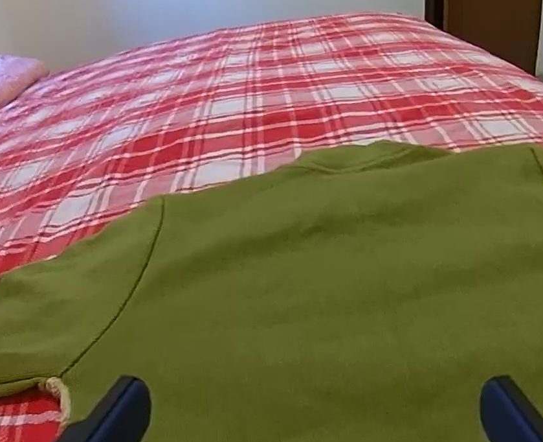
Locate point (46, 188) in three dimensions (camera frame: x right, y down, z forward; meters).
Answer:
(-0.293, -0.049, 0.457)

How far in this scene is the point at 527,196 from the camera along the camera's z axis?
10.65 inches

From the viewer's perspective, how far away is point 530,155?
297 millimetres

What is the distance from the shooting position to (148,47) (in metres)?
1.249

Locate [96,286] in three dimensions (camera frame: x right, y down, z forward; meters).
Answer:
(-0.129, 0.045, 0.267)

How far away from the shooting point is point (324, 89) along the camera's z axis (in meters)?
0.556

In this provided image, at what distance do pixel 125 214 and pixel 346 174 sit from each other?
0.641ft

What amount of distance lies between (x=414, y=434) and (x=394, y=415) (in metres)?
0.014

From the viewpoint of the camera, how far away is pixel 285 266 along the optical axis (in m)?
0.260

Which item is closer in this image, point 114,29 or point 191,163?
point 191,163

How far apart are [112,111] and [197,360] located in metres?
0.578

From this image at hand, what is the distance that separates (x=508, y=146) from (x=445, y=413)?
0.868ft

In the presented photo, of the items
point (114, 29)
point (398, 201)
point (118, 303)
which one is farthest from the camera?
point (114, 29)

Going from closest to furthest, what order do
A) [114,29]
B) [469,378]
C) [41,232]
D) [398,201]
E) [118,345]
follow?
[469,378] → [118,345] → [398,201] → [41,232] → [114,29]

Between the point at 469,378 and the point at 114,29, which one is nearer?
the point at 469,378

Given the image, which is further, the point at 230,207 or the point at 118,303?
the point at 230,207

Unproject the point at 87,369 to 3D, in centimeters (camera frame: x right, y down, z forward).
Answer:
(-11.3, 8.5, 20.8)

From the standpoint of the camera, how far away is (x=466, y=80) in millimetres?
544

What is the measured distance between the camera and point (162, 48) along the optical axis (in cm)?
113.2

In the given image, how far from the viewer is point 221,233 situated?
292 millimetres

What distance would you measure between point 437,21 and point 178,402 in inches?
96.50

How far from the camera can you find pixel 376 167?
344 millimetres
